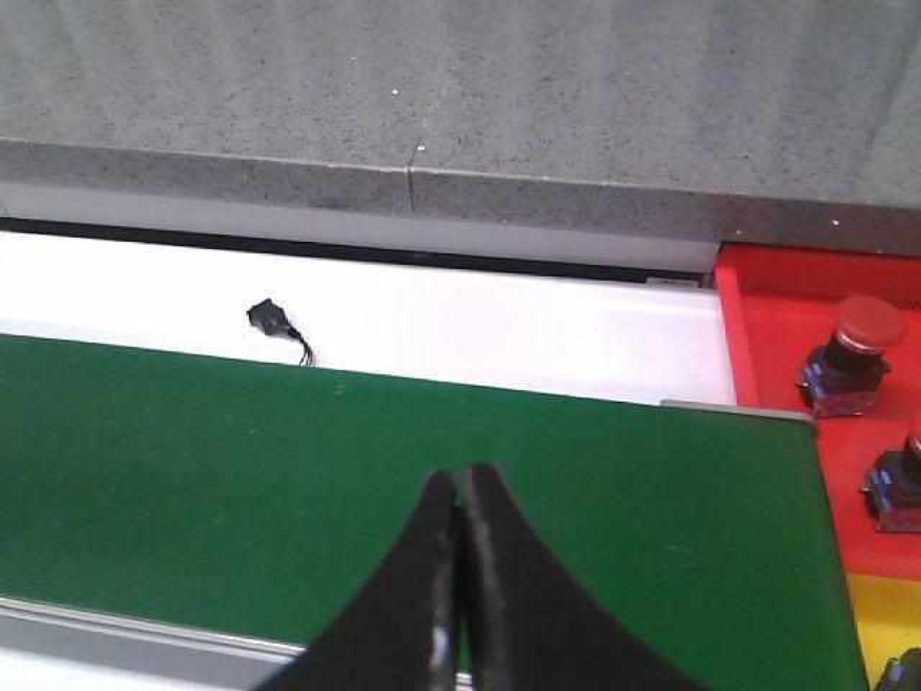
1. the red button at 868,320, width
3.7 cm
